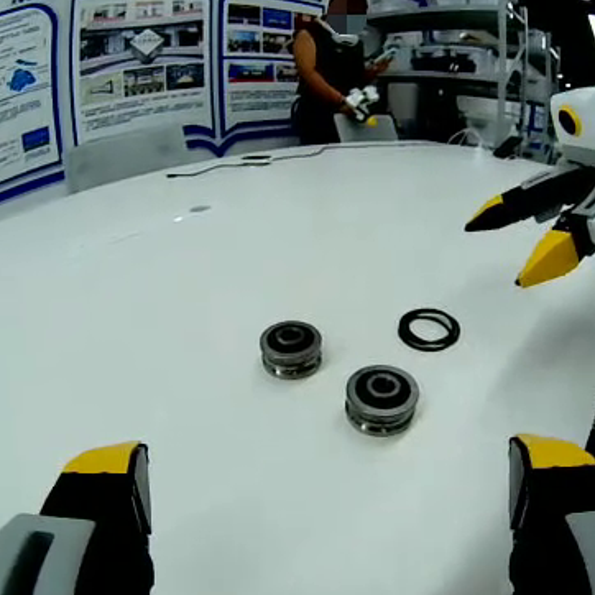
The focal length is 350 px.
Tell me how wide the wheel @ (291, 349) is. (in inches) 1.5
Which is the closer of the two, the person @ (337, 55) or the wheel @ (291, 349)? wheel
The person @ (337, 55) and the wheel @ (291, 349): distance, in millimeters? 1635
